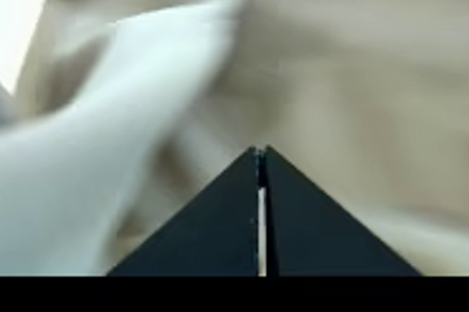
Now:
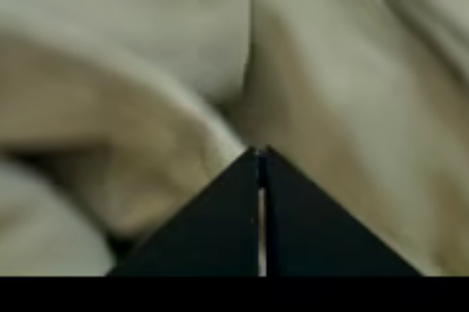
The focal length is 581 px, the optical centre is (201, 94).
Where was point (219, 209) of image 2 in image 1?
on the gripper
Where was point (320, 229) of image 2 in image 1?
on the gripper
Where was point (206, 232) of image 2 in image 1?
on the gripper
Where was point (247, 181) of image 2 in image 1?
on the gripper
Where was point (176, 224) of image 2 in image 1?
on the gripper
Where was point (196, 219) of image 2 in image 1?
on the gripper
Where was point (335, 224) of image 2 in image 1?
on the gripper
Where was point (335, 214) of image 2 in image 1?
on the gripper
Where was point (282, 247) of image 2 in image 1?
on the gripper
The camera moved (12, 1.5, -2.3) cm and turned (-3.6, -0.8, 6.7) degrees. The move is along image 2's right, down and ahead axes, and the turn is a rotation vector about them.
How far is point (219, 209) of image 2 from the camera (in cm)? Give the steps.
In image 1: it moves with the camera, so can't triangulate
Estimated depth ~ 12.4 cm
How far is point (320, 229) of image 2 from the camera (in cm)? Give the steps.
In image 1: it moves with the camera, so can't triangulate
Estimated depth ~ 11.4 cm
